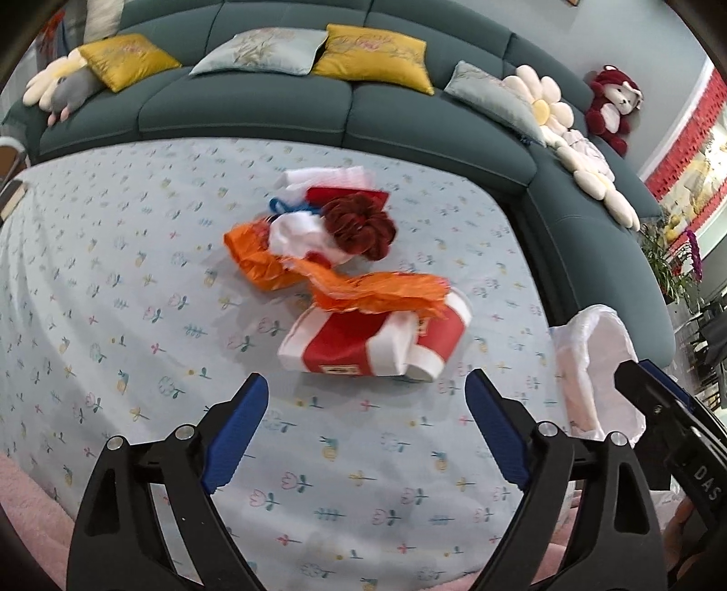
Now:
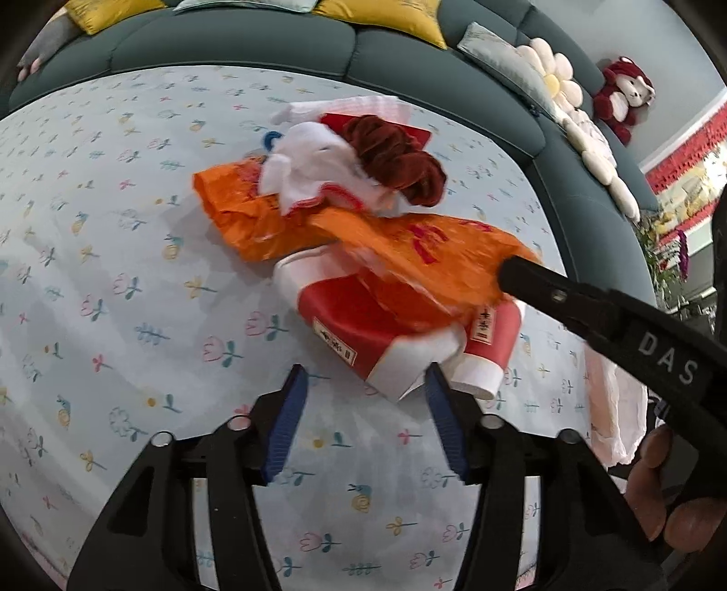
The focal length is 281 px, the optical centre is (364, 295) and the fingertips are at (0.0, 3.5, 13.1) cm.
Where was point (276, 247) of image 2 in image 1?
[280, 282]
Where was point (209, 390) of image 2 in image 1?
[231, 365]
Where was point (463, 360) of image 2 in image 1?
[409, 352]
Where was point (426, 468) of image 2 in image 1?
[384, 433]
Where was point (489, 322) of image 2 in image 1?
[424, 321]
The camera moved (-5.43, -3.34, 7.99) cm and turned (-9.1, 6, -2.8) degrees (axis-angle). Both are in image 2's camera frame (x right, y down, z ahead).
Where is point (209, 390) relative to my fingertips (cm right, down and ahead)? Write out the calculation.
In image 1: (231, 365)
Lens distortion: large, but it has little effect on this depth
With the camera's turn undone = (231, 365) rotated by (9.1, -6, 2.8) degrees = (195, 314)
Shift in y = 314 - 390 = -76 px
Pixels from centre = 314 - 295 = 19 px
Depth = (focal length * move down - pixels from centre * move ahead) / shift = (281 * (-3.34) - 19 * 7.99) / (-76) = (-938.54 - 151.81) / (-76) = -1090.35 / (-76) = 14.3 cm
Right of the camera: about -9.3 cm
Down from the camera: about 5.7 cm
Offset = (right, down, depth) - fingertips = (-9.3, 5.7, 14.3) - (0.0, 3.5, 13.1) = (-9.3, 2.2, 1.2) cm
Between the fingers? no
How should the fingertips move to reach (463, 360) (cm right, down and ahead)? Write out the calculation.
In image 1: (409, 352)
Lens distortion: too large to triangulate
Depth by eye: about 16.0 cm
Right of the camera: about 6.0 cm
Down from the camera: about 4.0 cm
Offset = (right, down, depth) - fingertips = (6.0, 4.0, 16.0) - (0.0, 3.5, 13.1) = (6.0, 0.5, 2.9) cm
Between the fingers? no
